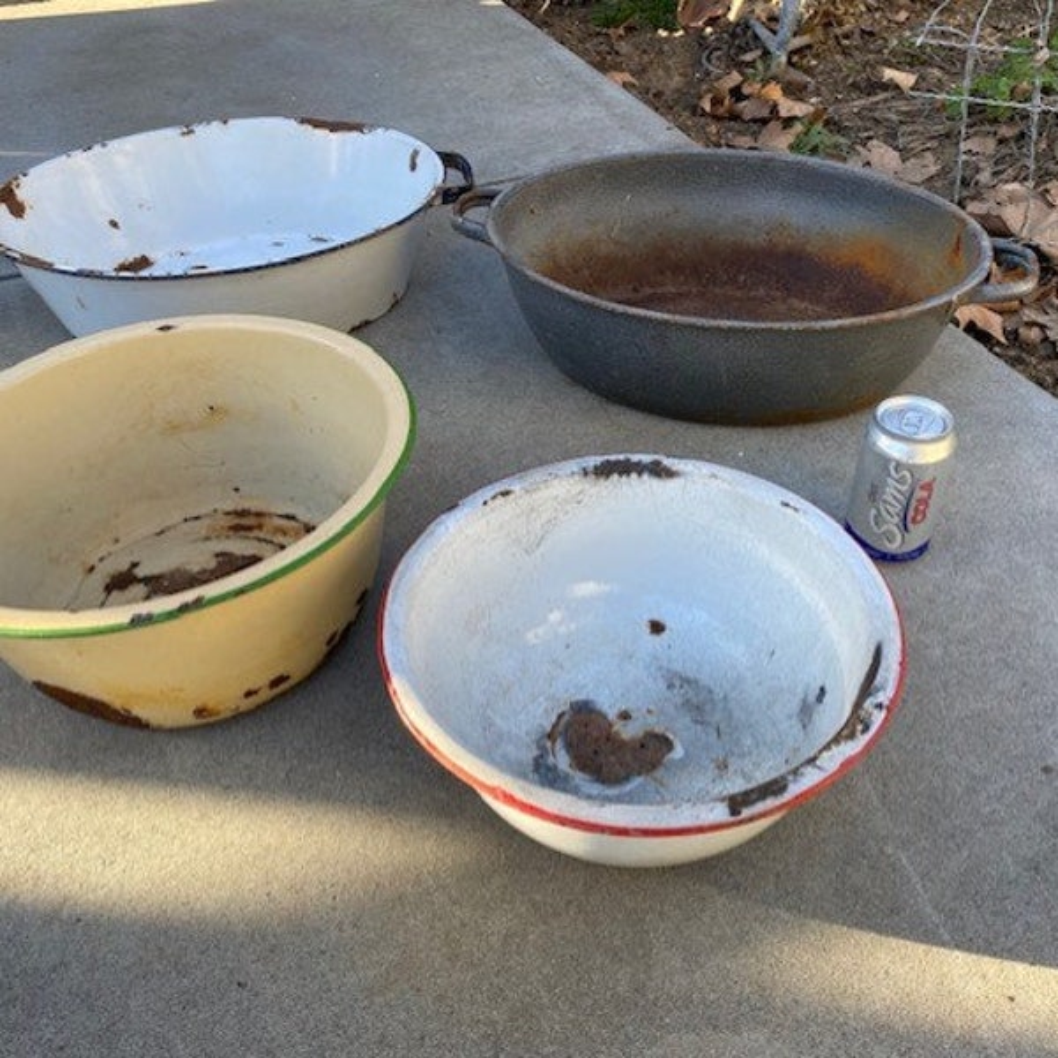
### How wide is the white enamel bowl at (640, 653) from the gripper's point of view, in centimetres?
It measures about 35.0 cm.

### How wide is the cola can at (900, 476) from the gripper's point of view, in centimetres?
It measures about 6.3 cm.

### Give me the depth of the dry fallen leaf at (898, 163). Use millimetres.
1881 mm, roughly.

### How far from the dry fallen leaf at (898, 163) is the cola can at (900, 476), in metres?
About 0.789 m, straight-line.

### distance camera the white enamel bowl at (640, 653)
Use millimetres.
Maybe 1184 mm.

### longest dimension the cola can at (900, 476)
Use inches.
I'd guess 4.6 in.

